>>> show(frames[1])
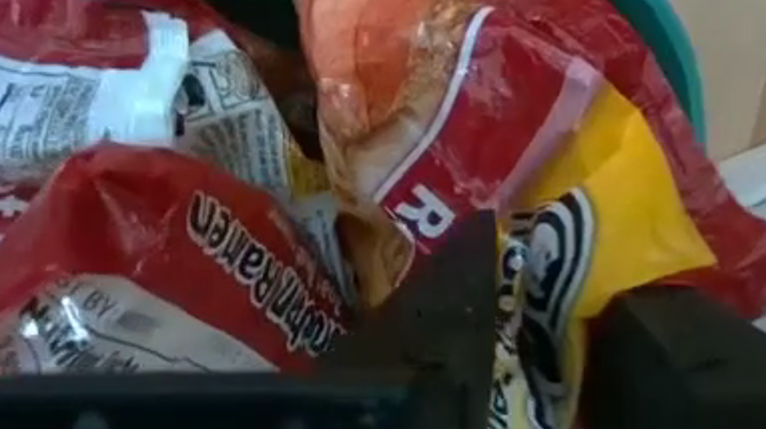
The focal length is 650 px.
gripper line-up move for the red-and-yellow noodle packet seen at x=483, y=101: 8 millimetres to the left, then 27 millimetres up
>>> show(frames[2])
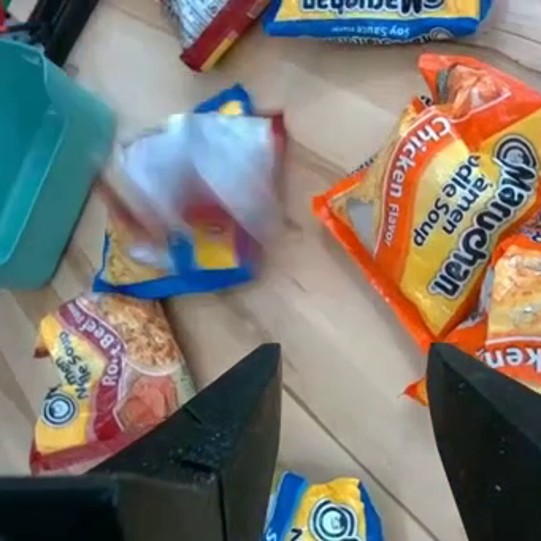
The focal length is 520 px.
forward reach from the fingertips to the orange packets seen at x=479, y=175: 138 millimetres
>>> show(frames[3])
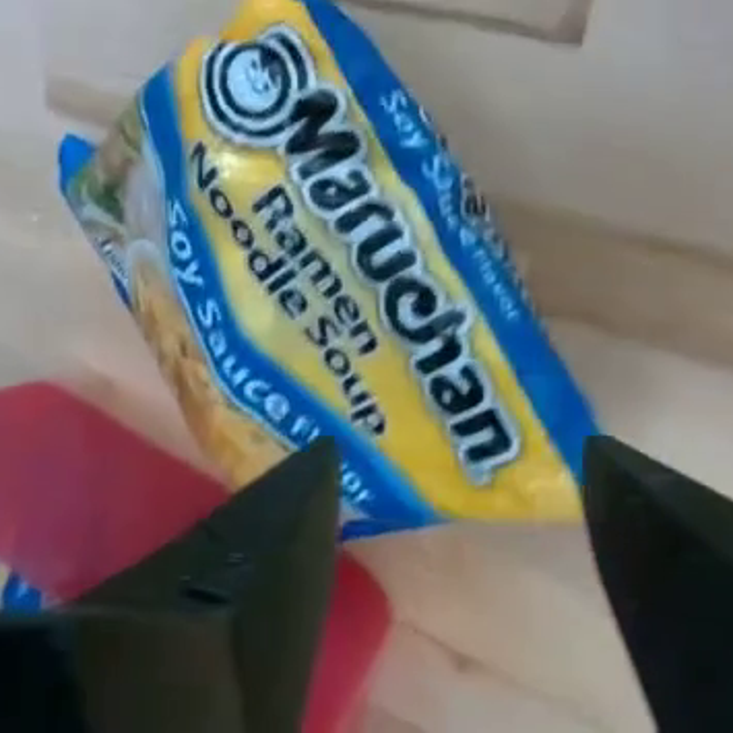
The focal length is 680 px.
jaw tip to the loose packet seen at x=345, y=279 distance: 47 millimetres
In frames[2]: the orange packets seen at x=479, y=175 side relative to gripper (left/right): right
